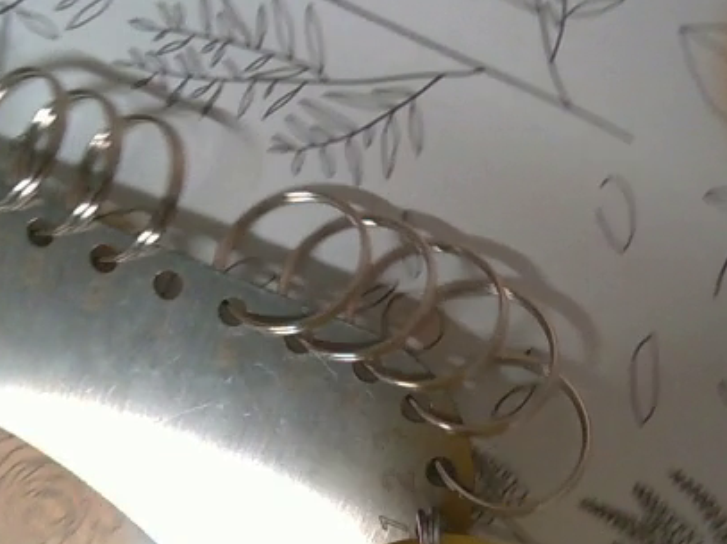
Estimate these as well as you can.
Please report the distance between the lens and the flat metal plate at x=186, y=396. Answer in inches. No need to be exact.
4 inches
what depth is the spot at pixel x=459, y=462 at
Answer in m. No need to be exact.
0.10 meters
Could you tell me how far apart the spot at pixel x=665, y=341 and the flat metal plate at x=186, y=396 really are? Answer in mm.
71 millimeters
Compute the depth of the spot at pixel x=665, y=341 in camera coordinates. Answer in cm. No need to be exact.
10 centimeters
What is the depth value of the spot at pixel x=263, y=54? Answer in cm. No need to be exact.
11 centimeters
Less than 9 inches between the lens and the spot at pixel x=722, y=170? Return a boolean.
true
